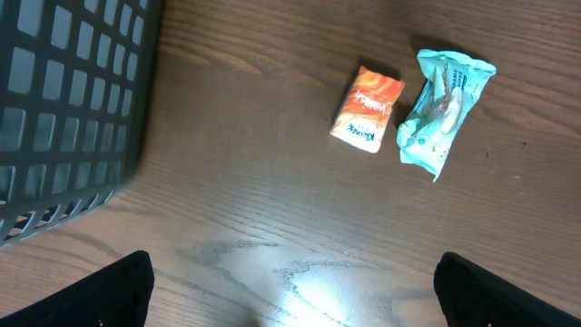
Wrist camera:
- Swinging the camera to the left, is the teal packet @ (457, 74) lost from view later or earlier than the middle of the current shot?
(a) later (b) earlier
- b
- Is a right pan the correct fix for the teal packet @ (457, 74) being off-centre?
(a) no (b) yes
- b
